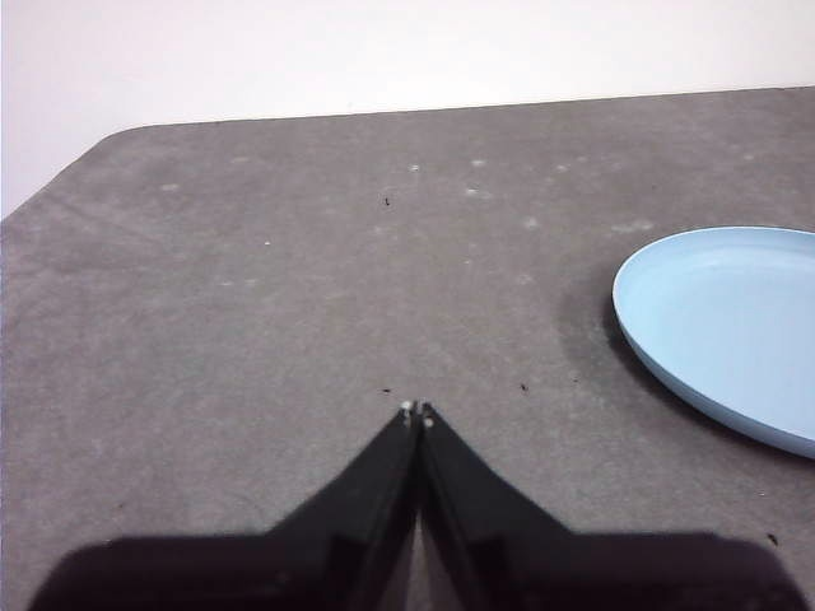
Prompt: What side-to-side motion aligns the claw with the plate at (x=729, y=330)? I need it in mm. No need to be exact. Return JSON. Count left as positive.
Response: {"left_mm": -177}

Prompt: If we only count the gripper's forward direction, how far is the plate at (x=729, y=330) from the fingertips? I need it in mm. No need to be exact. Return JSON.
Response: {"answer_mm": 190}

